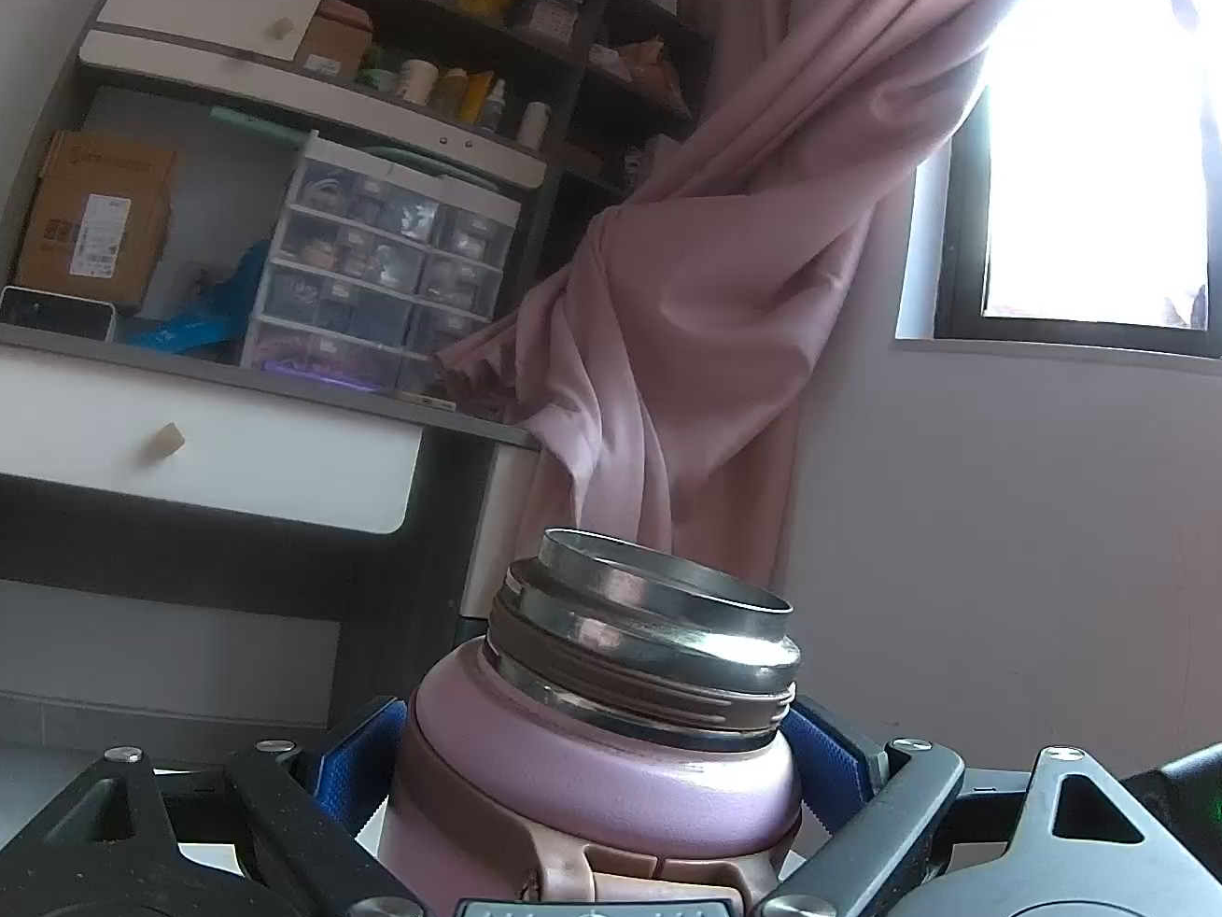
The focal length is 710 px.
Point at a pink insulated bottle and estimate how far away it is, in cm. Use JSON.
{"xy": [596, 751], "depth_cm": 9.3}
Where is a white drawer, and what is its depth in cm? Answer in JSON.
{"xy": [25, 413], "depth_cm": 50.9}
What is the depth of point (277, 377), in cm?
64.9
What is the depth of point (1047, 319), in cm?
75.6
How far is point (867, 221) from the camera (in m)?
0.87
